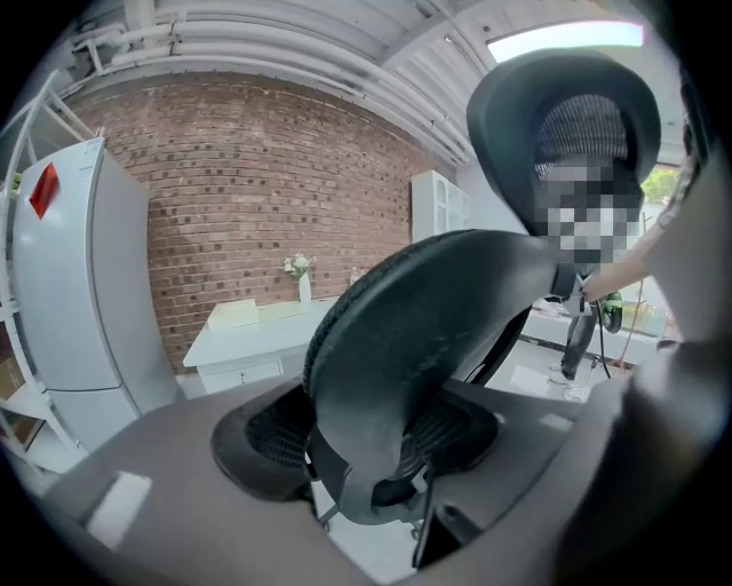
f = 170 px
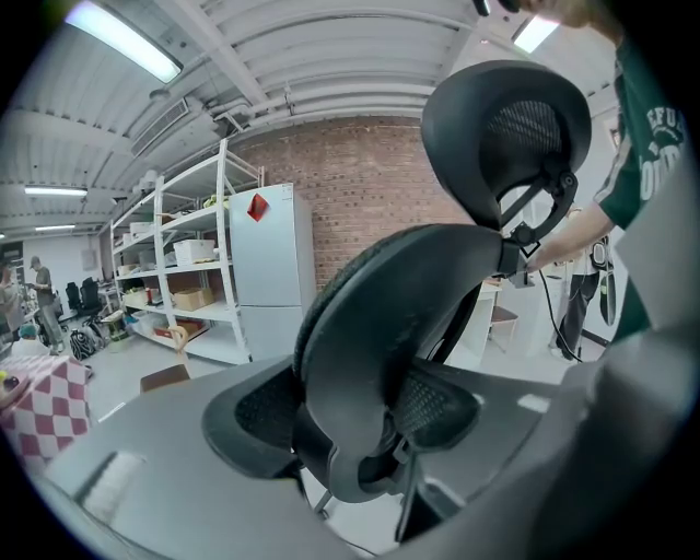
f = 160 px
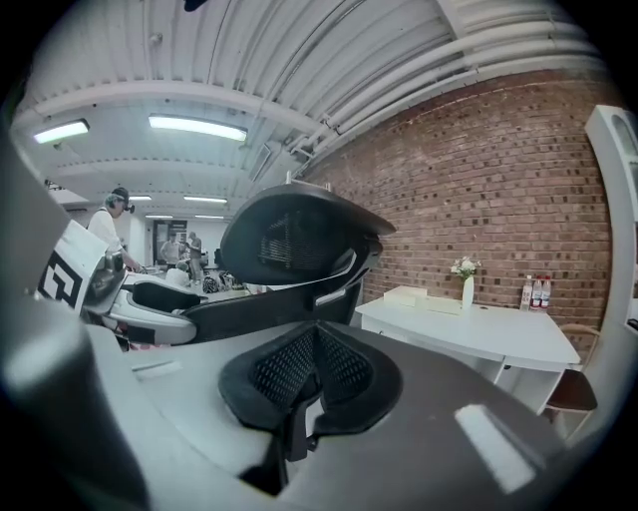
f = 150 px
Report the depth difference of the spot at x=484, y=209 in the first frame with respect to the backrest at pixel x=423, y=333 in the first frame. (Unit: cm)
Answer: 207.0 centimeters
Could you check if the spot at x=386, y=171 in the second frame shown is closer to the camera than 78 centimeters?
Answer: no
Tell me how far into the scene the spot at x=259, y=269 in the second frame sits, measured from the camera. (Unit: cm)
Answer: 111.0 centimeters
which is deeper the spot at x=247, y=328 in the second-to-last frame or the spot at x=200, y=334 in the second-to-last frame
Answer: the spot at x=200, y=334 in the second-to-last frame
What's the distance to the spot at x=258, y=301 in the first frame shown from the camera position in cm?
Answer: 105.6 centimeters
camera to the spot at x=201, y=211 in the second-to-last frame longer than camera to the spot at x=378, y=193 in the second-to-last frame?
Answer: no
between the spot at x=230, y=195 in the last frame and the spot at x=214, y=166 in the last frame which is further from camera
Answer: the spot at x=230, y=195 in the last frame
